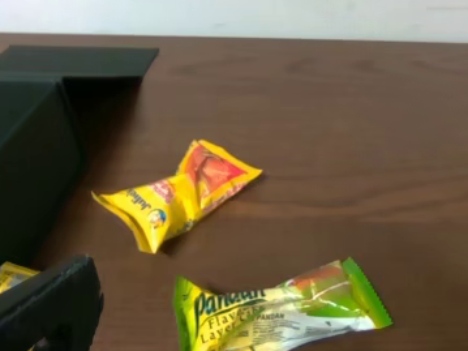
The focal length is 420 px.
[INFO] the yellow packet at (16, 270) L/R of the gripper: Left.
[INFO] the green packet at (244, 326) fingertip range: 15.7 cm.
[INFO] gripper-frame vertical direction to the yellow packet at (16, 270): Down.
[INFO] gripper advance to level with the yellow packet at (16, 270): 12.0 cm.
